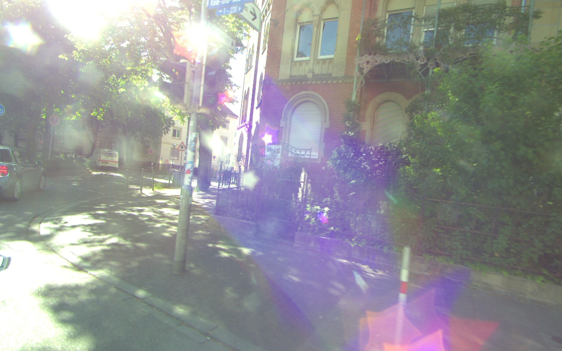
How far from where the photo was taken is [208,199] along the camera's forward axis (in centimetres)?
1258

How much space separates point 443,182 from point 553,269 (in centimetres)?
198

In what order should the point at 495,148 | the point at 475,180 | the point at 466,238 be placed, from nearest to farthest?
the point at 495,148
the point at 466,238
the point at 475,180

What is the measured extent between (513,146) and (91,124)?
1815 inches

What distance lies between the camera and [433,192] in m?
5.07

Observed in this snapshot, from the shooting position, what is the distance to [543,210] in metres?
4.56

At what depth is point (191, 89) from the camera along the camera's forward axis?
4133 millimetres

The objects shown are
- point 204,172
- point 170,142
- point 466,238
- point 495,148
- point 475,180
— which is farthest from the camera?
point 170,142

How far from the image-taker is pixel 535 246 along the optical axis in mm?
4308

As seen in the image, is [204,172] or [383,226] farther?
[204,172]

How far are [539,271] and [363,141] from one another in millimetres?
7441

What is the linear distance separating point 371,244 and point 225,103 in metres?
3.51

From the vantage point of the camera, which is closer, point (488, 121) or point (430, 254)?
point (488, 121)

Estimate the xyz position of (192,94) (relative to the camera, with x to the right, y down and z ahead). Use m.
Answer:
(-1.30, -1.25, 4.19)

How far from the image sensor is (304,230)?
246 inches

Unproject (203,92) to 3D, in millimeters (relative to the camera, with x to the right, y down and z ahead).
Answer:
(-1029, -1152, 3792)

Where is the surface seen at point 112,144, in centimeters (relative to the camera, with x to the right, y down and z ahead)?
(-2755, -611, 4685)

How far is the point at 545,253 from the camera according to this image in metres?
4.52

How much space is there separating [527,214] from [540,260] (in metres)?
0.69

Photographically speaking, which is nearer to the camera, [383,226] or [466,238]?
[466,238]

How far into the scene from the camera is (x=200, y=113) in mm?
3992

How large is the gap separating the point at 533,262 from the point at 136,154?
48381mm

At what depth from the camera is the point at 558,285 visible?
4.16 metres
